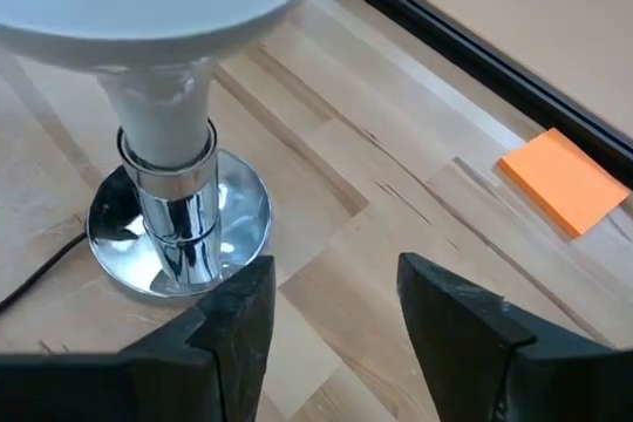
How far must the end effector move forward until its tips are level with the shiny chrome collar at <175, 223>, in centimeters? 6.5 centimeters
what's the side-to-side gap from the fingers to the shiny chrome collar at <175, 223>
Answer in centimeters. 6.9 centimeters to the left
